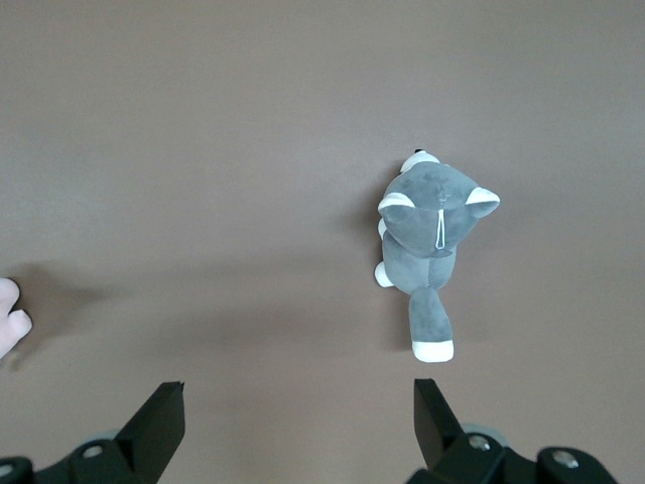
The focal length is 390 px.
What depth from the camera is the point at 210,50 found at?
0.568m

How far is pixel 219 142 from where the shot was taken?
582mm

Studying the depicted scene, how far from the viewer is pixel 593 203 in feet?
1.950

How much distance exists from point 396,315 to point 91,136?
1.765 ft

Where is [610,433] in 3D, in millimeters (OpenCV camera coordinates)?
(465, 309, 631)

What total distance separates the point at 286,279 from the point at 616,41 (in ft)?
1.981

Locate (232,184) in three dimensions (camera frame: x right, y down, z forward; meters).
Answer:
(-0.140, -0.090, 0.589)

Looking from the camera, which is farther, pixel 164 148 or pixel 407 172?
pixel 164 148

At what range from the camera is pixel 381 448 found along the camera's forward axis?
63.3 cm

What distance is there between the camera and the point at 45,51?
567mm

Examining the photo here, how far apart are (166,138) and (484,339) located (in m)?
0.579

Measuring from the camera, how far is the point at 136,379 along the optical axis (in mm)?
619

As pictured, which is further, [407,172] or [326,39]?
[326,39]

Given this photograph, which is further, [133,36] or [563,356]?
[563,356]

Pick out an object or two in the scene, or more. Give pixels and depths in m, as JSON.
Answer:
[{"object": "grey husky plush", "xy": [433, 237], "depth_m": 0.460}]

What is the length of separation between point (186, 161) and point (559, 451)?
1.912 feet

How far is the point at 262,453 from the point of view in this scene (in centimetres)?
63.4

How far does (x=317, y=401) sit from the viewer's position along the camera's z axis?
0.625 m
